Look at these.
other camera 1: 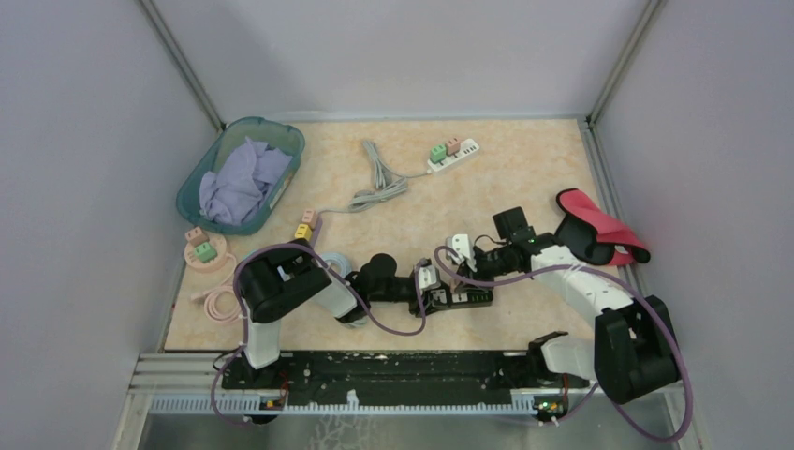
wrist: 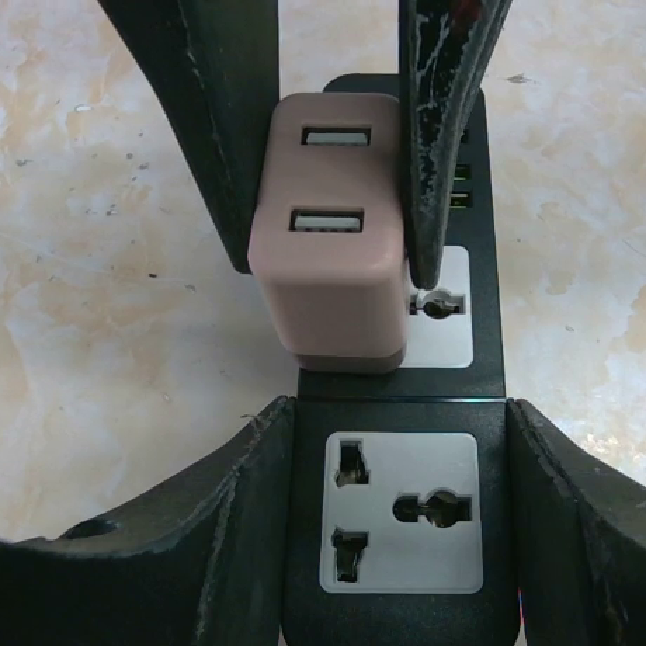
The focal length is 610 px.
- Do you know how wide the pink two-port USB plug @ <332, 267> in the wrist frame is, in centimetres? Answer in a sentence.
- The true width of the pink two-port USB plug @ <332, 267> in the wrist frame is 2.5 cm.
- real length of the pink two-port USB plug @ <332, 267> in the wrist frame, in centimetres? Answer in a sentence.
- Physically, the pink two-port USB plug @ <332, 267> in the wrist frame is about 5.5 cm in length.
